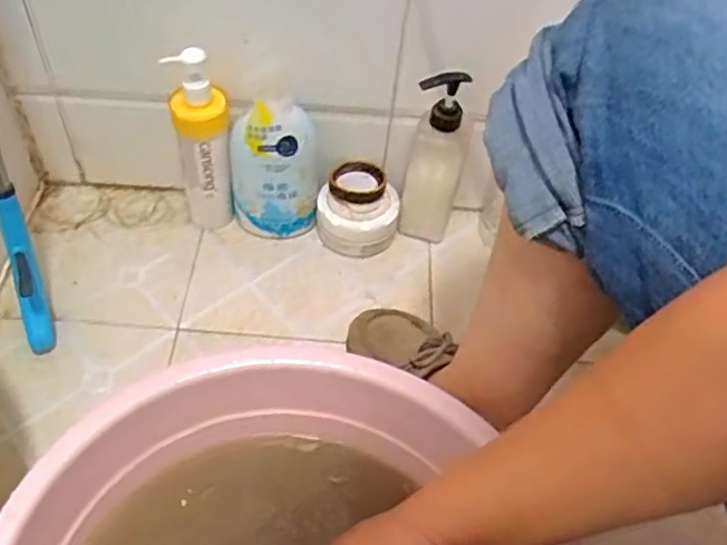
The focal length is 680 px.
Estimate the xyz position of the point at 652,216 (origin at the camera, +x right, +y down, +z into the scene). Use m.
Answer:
(0.157, -0.030, 0.397)

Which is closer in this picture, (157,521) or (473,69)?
(157,521)

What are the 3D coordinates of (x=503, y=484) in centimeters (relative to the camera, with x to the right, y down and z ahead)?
(7.4, 11.4, 37.0)

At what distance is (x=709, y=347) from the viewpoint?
322 millimetres

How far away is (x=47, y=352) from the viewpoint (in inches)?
29.95

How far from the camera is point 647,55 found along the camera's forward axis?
0.387 m

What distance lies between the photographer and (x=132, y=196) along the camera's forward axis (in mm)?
978

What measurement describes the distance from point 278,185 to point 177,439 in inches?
15.12

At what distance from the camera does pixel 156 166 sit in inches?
37.94

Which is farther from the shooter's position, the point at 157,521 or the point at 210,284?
the point at 210,284

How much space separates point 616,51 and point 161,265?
64.3 centimetres

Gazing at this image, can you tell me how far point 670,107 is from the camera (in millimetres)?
383

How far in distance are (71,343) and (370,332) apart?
1.167ft

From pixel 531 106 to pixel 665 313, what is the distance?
155 mm

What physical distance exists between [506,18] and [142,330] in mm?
540

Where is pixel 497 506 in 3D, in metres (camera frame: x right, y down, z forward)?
(0.071, 0.126, 0.370)

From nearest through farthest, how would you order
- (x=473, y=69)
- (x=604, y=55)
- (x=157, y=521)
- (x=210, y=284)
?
(x=604, y=55), (x=157, y=521), (x=473, y=69), (x=210, y=284)

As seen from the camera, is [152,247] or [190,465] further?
[152,247]

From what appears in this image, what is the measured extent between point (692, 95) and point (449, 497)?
24.8 cm

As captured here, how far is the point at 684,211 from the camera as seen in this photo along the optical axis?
0.387 m

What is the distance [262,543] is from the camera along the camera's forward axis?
57.5 cm

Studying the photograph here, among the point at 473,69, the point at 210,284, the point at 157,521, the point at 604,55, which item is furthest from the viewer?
the point at 210,284

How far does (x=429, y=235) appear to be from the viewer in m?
0.925
